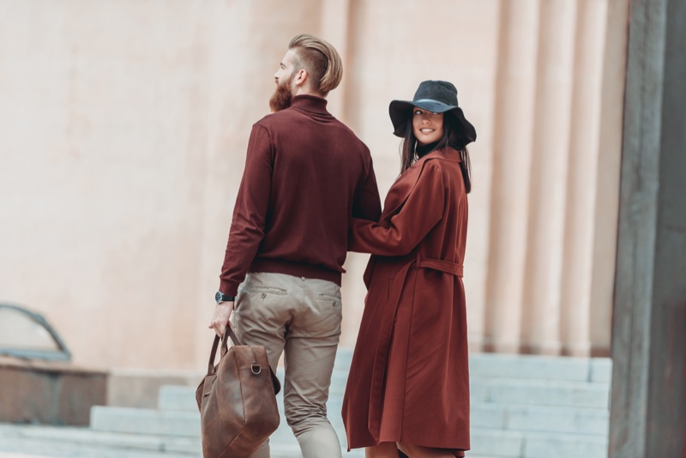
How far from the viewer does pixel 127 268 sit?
19.2 m

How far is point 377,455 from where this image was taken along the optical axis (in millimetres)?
8516

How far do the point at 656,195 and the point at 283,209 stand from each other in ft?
9.15

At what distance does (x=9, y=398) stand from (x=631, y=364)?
24.5 feet

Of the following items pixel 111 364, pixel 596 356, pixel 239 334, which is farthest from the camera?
pixel 111 364

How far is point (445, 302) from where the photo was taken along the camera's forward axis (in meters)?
8.33

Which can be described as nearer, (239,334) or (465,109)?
(239,334)

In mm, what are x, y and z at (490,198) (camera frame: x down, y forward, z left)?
(-229, 16062, -1111)

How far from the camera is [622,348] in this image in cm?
1021

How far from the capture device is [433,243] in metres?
8.34

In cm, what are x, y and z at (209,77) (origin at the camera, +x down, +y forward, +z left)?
(-134, 1892, 118)

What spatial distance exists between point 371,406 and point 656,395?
7.60ft

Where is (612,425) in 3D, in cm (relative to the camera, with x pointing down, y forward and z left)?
(94, 1019, -128)

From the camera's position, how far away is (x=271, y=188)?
7.95 m

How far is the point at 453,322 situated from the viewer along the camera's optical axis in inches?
334

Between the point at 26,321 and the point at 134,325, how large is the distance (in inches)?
38.4

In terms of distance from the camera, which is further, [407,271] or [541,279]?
[541,279]

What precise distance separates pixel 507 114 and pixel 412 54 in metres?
0.89

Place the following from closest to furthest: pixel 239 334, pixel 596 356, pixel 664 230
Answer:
1. pixel 239 334
2. pixel 664 230
3. pixel 596 356

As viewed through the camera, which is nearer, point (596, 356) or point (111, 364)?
point (596, 356)

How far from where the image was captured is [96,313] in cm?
1933

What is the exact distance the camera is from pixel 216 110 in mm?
17812

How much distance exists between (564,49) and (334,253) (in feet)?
27.1
